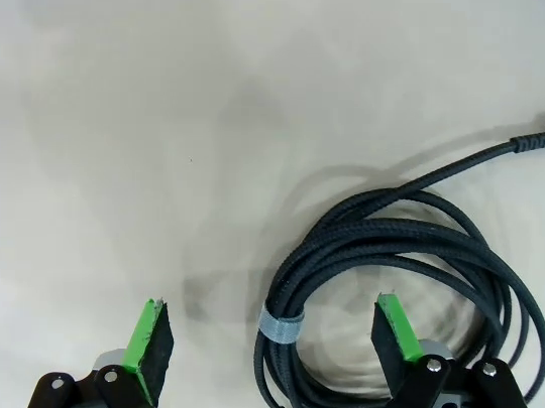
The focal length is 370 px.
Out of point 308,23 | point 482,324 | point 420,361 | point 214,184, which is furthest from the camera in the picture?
point 482,324

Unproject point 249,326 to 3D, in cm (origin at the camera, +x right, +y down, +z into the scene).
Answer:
(-1.0, 5.6, 15.9)

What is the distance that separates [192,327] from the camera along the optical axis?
0.160 metres

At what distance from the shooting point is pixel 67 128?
0.421 ft

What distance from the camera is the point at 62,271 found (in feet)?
0.496

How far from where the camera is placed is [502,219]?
140 millimetres

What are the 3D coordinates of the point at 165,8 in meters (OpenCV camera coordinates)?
(-0.038, -0.070, 0.114)

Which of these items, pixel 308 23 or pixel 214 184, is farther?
pixel 214 184

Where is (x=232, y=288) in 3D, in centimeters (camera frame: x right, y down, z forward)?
(-1.7, 3.6, 15.2)

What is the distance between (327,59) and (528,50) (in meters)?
0.087

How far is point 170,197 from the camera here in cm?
13.8

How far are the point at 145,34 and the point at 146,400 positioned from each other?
118mm

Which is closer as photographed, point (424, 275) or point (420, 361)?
point (420, 361)

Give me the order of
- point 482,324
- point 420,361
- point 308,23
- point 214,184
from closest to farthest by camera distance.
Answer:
point 420,361
point 308,23
point 214,184
point 482,324

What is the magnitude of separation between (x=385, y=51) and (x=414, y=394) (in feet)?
0.363

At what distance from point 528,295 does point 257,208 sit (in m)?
0.127

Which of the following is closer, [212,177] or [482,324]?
[212,177]

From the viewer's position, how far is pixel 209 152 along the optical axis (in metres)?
0.132

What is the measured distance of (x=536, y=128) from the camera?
12.6 cm

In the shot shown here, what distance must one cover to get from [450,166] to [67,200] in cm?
15.6

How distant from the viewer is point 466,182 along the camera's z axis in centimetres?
13.5

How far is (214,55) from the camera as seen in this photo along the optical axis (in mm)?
120

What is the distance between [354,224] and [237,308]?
2.56 inches
